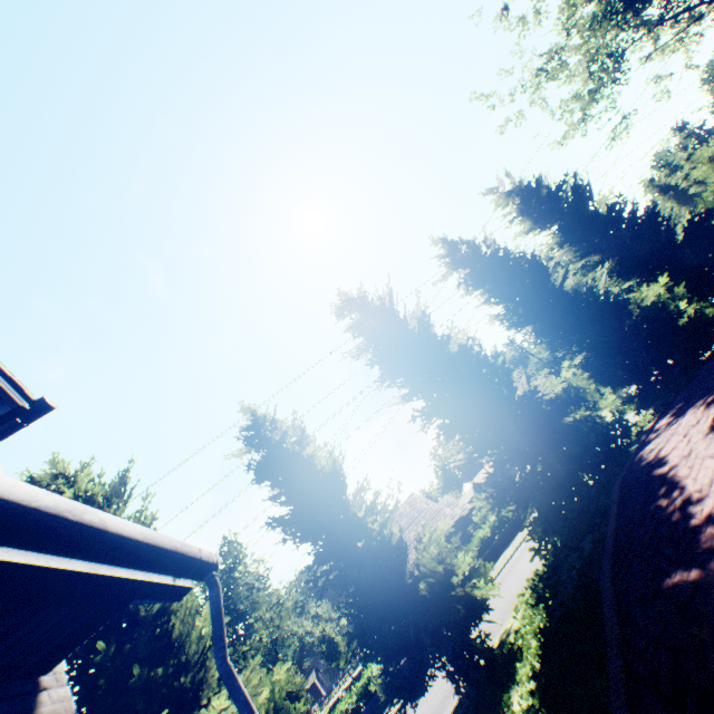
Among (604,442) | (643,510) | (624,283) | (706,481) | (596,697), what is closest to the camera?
(596,697)

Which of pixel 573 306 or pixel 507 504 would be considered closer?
pixel 507 504

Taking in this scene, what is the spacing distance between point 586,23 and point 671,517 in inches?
1247

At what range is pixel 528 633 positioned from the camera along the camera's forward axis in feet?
22.2

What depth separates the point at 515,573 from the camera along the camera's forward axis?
1714 cm

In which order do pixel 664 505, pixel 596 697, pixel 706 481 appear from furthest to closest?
1. pixel 664 505
2. pixel 706 481
3. pixel 596 697

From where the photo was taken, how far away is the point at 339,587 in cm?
831

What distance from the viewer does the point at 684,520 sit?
13.1ft

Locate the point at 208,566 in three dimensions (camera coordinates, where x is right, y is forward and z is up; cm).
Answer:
(-136, 327, -192)

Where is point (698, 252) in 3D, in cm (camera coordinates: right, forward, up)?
(1250, 1305, 381)

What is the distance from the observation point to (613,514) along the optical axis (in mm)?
5820

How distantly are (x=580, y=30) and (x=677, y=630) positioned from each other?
3342 cm

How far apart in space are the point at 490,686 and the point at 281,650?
3070 inches

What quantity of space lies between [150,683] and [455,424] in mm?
9057

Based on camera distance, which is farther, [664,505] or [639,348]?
[639,348]

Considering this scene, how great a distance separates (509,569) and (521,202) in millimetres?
18965

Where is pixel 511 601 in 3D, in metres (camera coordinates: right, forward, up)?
(6.29, 14.52, -9.96)

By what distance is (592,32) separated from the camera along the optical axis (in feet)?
76.4

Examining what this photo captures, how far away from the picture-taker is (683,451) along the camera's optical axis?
5434 mm

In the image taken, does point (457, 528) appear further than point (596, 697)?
Yes

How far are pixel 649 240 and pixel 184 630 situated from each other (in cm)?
2064

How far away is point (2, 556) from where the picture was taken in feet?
5.38

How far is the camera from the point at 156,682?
23.6ft
